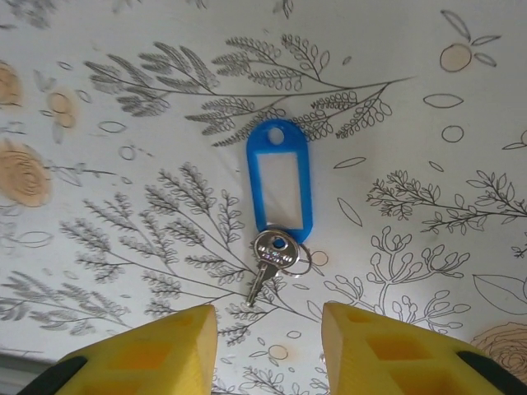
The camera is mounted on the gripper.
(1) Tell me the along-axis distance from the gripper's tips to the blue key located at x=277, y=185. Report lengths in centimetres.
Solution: 4.0
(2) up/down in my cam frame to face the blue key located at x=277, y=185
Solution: up
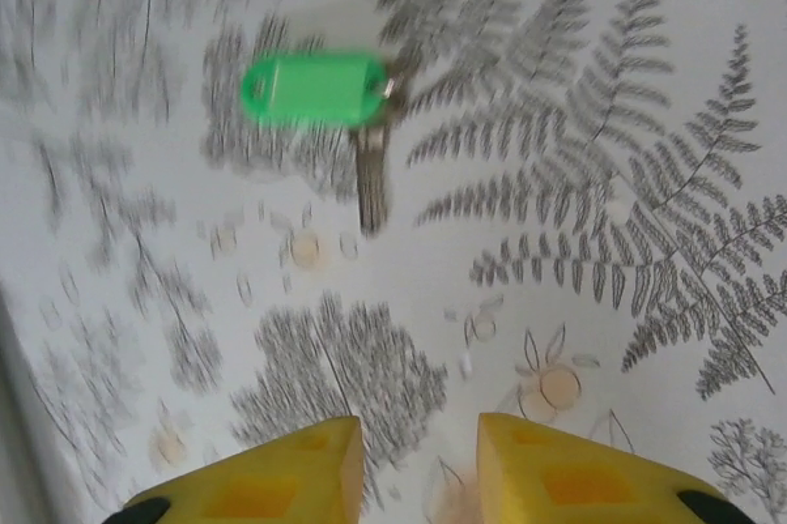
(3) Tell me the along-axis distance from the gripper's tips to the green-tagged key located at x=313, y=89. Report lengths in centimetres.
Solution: 9.0
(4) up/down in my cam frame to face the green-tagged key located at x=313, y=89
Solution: up
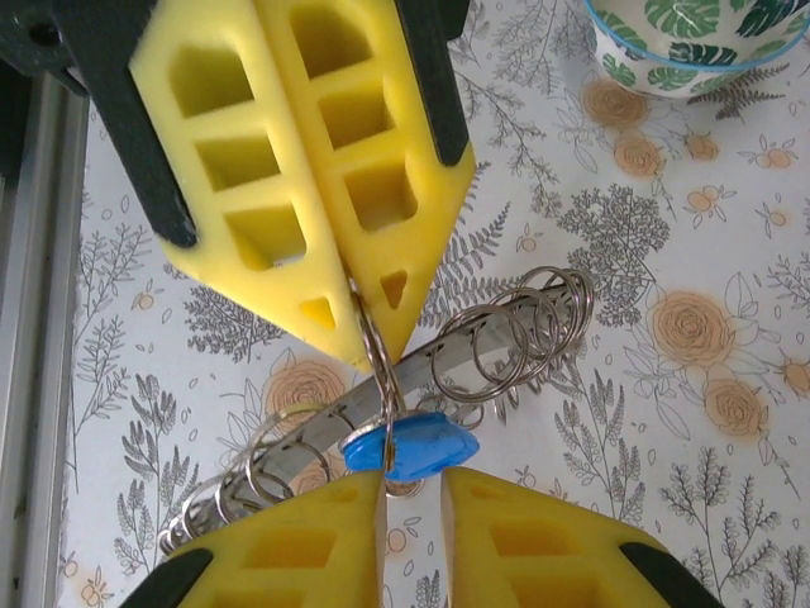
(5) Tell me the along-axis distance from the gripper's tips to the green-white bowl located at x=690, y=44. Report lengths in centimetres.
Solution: 27.3
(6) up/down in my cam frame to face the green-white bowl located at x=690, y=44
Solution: up
